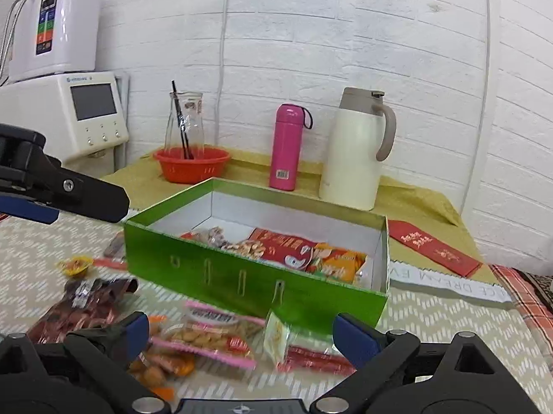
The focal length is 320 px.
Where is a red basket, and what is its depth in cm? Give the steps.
Position in the image: (183, 172)
Edges: (161, 167), (225, 164)
Size in the image = √((225 - 161)² + (167 - 164)²) = 64 px
True size ≈ 14.8 cm
Depth = focal length × true size / size in the image = 320 × 14.8 / 64 = 74.0 cm
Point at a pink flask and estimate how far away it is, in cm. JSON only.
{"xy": [291, 117], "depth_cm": 65.6}
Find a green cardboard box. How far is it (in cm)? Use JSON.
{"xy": [244, 286], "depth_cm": 29.2}
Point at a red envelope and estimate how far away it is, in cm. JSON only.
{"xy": [403, 232], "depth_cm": 54.2}
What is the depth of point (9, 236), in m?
0.412
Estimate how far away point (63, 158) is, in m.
0.690
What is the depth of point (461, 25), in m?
0.480
